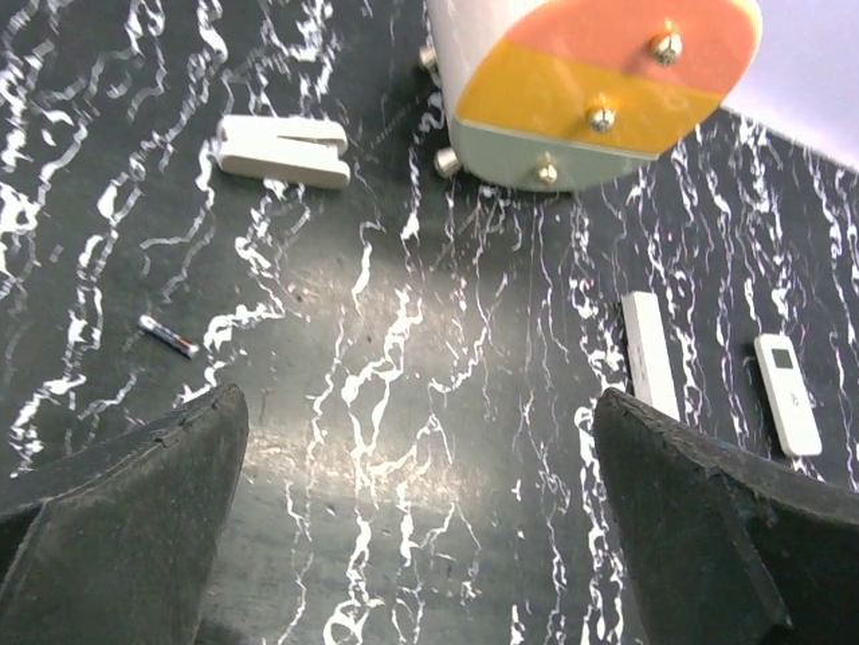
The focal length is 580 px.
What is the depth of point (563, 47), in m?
0.40
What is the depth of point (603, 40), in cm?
40.2
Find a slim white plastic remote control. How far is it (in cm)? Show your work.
Location: (796, 429)
Edge pixels: (770, 335), (804, 455)
Apparent size = √((804 - 770)² + (455 - 335)²) = 125 px
Actual size ≈ 13.2 cm
Depth = focal length · actual size / apparent size = 580 · 13.2 / 125 = 61.2 cm
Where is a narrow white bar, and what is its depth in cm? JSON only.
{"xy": [646, 343], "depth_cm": 55.9}
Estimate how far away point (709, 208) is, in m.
0.71
